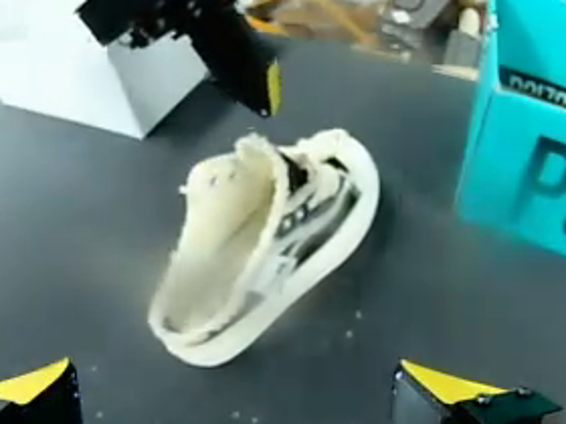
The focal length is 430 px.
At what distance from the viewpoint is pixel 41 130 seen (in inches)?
22.66

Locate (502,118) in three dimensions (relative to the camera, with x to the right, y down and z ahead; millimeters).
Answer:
(176, -75, 303)

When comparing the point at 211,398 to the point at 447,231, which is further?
the point at 447,231

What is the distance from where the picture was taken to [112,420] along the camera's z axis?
300mm

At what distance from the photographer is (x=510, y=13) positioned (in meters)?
0.46

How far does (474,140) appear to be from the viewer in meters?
0.36

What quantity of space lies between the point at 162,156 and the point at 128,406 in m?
0.30

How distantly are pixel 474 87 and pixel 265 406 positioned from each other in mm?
498

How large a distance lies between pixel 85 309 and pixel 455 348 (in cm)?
33.7

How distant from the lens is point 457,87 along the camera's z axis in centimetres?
55.0

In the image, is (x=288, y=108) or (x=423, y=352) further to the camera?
(x=288, y=108)

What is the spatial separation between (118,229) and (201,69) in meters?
0.28

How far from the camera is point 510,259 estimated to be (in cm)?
37.0

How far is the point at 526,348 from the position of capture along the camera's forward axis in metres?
0.31

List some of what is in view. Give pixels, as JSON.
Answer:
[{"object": "shoe", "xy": [257, 237]}]

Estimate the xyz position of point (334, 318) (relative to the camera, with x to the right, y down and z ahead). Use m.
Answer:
(0.044, 0.089, 0.351)

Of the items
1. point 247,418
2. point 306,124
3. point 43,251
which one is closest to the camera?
point 247,418

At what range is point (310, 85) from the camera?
22.52 inches
